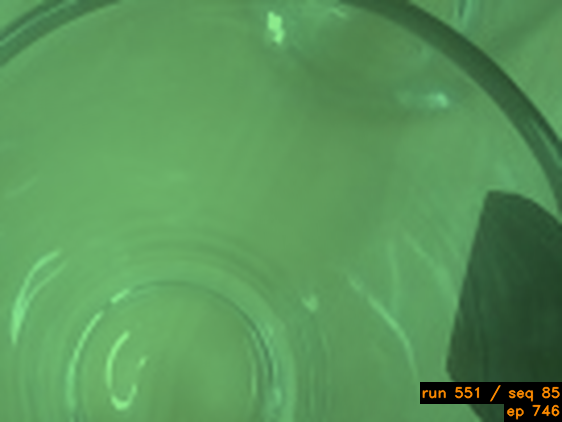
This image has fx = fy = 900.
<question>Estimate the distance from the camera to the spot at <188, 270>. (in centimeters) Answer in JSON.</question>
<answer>{"answer_cm": 17.0}</answer>
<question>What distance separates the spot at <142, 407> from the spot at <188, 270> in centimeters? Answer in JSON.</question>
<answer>{"answer_cm": 2.9}</answer>
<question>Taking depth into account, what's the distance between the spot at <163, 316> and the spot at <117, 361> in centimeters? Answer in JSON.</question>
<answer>{"answer_cm": 1.3}</answer>
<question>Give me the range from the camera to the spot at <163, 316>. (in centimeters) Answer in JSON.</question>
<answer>{"answer_cm": 17.6}</answer>
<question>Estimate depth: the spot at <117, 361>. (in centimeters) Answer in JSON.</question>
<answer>{"answer_cm": 17.5}</answer>
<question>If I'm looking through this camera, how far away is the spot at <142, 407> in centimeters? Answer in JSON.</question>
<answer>{"answer_cm": 17.4}</answer>
